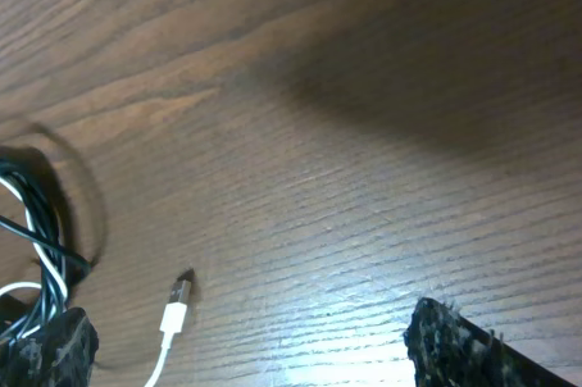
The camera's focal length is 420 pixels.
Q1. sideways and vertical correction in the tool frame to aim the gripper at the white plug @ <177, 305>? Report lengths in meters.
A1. left by 0.034 meters, down by 0.072 meters

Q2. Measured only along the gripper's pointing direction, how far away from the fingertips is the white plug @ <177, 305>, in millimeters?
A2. 104 millimeters

